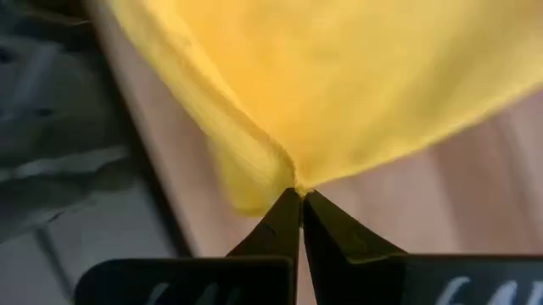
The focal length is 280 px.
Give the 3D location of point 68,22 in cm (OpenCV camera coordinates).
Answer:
(-13.7, -8.7, 17.9)

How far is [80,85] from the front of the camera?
21.0 centimetres

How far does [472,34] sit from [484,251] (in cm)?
13.1

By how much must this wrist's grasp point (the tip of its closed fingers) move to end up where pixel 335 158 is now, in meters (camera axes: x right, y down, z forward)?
(0.027, -0.015, 0.067)

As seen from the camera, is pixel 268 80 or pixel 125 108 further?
pixel 125 108

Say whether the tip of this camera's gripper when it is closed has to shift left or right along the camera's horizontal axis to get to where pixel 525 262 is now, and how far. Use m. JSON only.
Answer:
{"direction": "right", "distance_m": 0.022}

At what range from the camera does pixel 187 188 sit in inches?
8.32

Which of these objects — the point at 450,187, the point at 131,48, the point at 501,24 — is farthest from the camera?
the point at 131,48

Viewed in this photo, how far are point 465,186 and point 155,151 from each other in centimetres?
21.4

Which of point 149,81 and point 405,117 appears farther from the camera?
point 149,81

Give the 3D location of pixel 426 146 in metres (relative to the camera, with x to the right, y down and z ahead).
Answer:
(0.091, -0.004, 0.167)

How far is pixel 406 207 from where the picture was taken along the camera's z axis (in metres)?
0.177

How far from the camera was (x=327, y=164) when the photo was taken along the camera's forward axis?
177mm

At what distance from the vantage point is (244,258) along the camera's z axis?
36mm

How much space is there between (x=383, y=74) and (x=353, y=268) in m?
0.137

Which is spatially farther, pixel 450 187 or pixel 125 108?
pixel 125 108

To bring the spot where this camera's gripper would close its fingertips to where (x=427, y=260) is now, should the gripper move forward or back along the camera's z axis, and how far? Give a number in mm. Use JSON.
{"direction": "back", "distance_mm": 73}

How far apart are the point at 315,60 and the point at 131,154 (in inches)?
6.25

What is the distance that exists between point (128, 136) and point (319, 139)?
0.490 feet

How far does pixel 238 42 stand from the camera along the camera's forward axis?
17.5 centimetres

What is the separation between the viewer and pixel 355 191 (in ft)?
0.598

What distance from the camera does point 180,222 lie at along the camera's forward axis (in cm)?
22.0

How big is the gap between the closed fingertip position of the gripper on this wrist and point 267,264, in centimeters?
7.5

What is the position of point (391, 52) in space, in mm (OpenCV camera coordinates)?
(67, -59, 160)

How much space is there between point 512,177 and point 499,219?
1.04 inches

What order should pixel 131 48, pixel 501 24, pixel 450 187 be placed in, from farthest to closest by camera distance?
pixel 131 48 > pixel 450 187 > pixel 501 24

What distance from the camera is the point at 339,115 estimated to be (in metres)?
0.170
